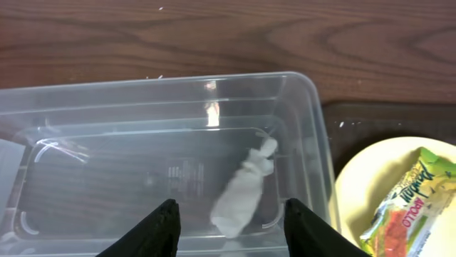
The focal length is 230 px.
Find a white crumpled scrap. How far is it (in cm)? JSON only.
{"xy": [244, 194], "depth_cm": 24.1}
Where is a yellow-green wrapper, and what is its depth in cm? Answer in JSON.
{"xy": [412, 203], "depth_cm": 22.6}
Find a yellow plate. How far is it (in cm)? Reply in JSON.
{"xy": [356, 193], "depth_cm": 23.4}
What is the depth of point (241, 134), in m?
0.267
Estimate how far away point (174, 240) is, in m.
0.087
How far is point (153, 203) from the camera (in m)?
0.247
